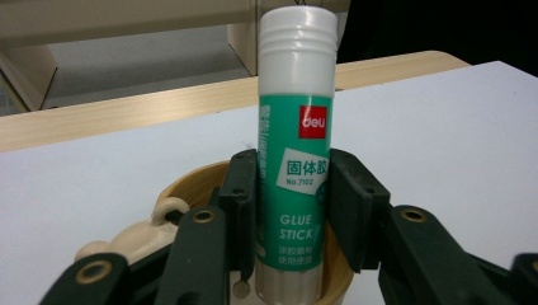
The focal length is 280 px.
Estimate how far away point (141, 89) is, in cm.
153.8
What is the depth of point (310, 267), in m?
0.078
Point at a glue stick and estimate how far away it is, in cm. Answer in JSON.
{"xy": [295, 146], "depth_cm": 7.3}
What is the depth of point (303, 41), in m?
0.070
